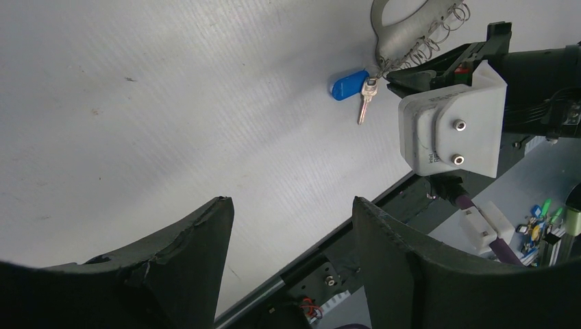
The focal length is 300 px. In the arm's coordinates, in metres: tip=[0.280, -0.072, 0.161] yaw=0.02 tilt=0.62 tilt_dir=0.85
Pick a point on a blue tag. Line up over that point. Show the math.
Blue tag: pixel (347, 86)
Where the gripper would land: (223, 125)
Gap right in the image ≈ 0.125 m
Gap up in the image ≈ 0.028 m
Image right, in the arm's axes = (cos(yaw), sin(yaw)) = (cos(0.02), sin(0.02)) = (1.000, 0.020)
Image up, in the arm's axes = (-sin(yaw), cos(yaw)) = (-0.020, 1.000)
Move = gap right * image right + gap up * image up = 0.125 * (1.000, 0.020) + 0.028 * (-0.020, 1.000) = (0.124, 0.030) m
Goal = tip + move = (0.280, -0.072) + (0.124, 0.030) = (0.404, -0.042) m
Length of the move = sqrt(0.124^2 + 0.030^2) = 0.128 m
Lined up to begin with (within 0.02 m)? 0.128 >= 0.02, so no
